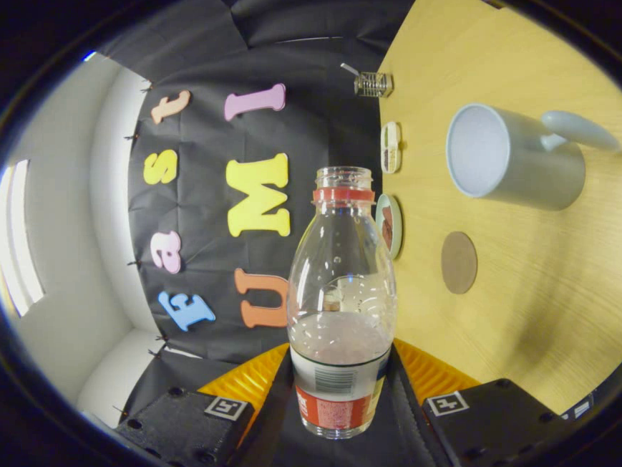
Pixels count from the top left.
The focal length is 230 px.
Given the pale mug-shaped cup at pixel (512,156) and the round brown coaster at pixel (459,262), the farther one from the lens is the round brown coaster.
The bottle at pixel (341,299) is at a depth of 9.7 cm.
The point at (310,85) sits 76.8 cm from the camera.
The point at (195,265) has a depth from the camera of 94.4 cm.
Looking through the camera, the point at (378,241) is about 10.7 cm away.
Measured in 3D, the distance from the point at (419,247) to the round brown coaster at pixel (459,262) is 16.1 cm.
